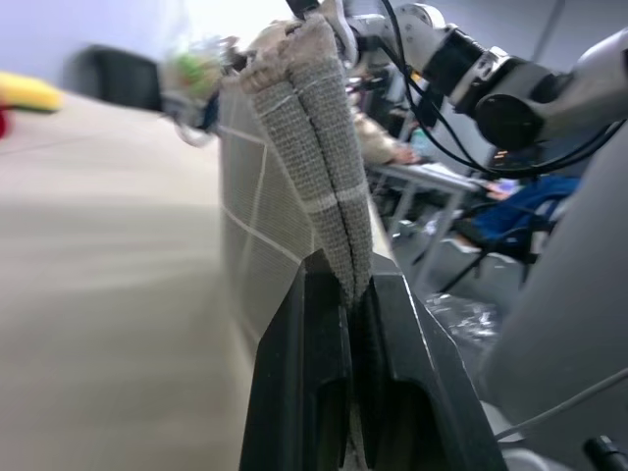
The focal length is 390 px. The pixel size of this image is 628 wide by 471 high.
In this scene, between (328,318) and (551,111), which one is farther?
(551,111)

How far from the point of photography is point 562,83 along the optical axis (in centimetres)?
32.6

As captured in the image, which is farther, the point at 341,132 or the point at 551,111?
the point at 551,111

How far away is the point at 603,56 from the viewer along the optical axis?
29.9 cm

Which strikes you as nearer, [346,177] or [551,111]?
[346,177]

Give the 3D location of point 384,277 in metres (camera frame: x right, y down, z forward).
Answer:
(0.013, 0.007, 0.070)

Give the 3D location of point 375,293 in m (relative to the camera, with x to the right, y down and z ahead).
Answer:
(0.011, 0.010, 0.067)

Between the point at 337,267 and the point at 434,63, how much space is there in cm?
37.1

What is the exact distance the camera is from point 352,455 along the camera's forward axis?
0.234 feet

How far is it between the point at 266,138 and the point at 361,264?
28 millimetres

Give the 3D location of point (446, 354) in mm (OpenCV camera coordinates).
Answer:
(21, 19, 61)

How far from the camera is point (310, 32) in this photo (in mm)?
66

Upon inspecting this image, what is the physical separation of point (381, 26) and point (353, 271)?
386mm

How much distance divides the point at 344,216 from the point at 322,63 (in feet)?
0.087

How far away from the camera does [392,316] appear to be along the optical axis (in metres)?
0.063

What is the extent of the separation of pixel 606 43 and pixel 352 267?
359mm

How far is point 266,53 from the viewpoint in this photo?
0.213 ft

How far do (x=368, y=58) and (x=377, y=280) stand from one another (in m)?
0.396

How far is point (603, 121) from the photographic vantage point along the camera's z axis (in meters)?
0.317

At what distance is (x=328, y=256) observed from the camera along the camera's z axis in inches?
2.71

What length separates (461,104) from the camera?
37.4 centimetres
